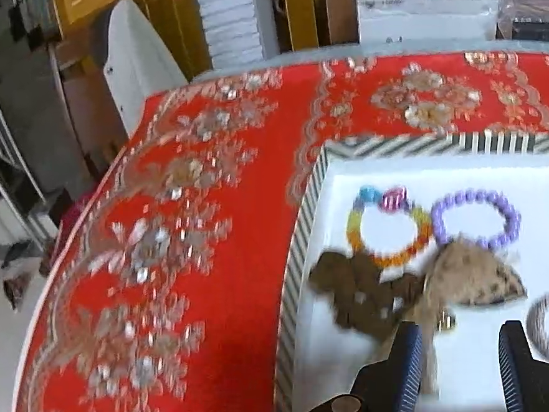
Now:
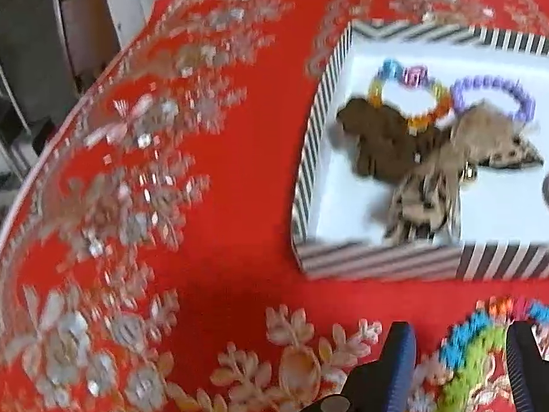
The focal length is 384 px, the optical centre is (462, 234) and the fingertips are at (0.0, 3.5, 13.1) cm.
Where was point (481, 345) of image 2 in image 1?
out of view
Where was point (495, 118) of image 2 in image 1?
[473, 254]
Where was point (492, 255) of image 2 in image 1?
out of view
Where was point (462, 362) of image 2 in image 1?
out of view
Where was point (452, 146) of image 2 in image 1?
[425, 301]
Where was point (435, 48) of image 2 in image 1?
[415, 160]
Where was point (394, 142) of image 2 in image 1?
[369, 297]
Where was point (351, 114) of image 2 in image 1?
[321, 274]
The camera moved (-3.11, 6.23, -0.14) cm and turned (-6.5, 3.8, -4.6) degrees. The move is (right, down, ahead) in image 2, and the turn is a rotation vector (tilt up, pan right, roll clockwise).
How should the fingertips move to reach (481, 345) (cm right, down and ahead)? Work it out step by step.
In image 1: out of view, so can't triangulate
Estimated depth ≈ 18.1 cm
Right of the camera ≈ 0.9 cm
Down from the camera ≈ 5.4 cm
From the fingertips = (right, down, depth) - fingertips = (0.9, 5.4, 18.1) - (0.0, 3.5, 13.1) = (0.9, 1.9, 5.0) cm
Would the fingertips close on that exact spot? no
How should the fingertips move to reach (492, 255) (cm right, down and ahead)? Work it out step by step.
In image 1: out of view, so can't triangulate
Estimated depth ≈ 17.6 cm
Right of the camera = (x - centre x) * depth / focal length = (492 - 462) * 17.6 / 384 = 1.4 cm
Down from the camera = (y - centre y) * depth / focal length = (255 - 234) * 17.6 / 384 = 1.0 cm
From the fingertips = (right, down, depth) - fingertips = (1.4, 1.0, 17.6) - (0.0, 3.5, 13.1) = (1.4, -2.5, 4.5) cm
Would the fingertips close on that exact spot? no
